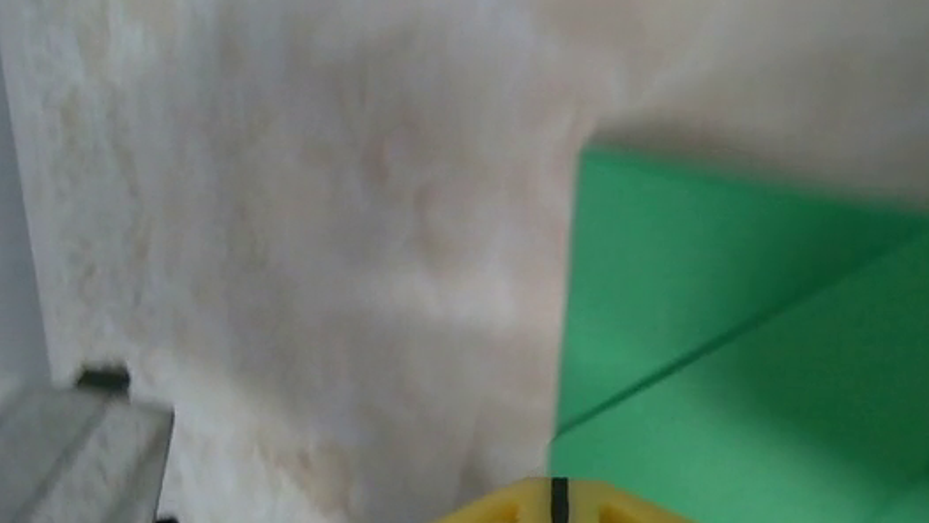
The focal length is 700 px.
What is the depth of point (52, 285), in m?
0.539
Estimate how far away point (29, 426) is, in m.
0.106
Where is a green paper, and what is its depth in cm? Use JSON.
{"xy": [686, 255], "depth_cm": 11.6}
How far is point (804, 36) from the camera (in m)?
0.098
